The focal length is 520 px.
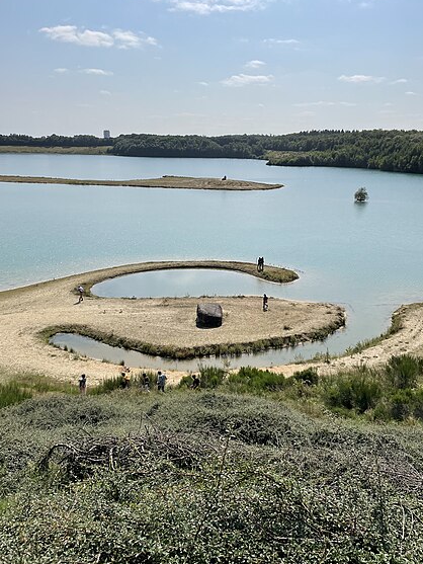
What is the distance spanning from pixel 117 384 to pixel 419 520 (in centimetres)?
1293

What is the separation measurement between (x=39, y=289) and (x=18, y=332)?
8099mm

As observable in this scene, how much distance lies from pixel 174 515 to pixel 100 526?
2.51ft

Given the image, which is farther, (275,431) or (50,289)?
(50,289)

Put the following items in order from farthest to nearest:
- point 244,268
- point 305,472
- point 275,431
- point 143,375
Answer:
point 244,268 > point 143,375 > point 275,431 > point 305,472

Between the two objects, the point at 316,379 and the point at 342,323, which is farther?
the point at 342,323

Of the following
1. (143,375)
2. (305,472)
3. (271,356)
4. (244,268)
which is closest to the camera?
(305,472)

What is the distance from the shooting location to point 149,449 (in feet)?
26.2

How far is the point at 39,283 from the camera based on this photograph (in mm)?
33817

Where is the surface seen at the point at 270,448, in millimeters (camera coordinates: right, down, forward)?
(1031, 2890, 9050)

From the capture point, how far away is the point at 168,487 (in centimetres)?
633

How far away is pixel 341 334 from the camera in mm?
25587

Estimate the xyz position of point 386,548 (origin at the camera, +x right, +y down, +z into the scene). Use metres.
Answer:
(1.79, 2.72, 5.33)

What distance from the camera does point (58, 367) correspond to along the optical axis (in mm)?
20629

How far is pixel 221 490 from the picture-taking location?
5.95 meters

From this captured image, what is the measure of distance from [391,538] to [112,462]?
153 inches

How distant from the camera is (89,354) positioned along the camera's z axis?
22.7m

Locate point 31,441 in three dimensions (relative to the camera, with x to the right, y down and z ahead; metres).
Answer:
(-3.27, 2.91, 9.46)

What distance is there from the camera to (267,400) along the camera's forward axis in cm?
1409

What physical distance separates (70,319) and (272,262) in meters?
18.3

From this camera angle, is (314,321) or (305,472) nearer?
(305,472)

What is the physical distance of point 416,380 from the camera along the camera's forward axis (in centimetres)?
1807

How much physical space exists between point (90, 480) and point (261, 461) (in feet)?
7.82
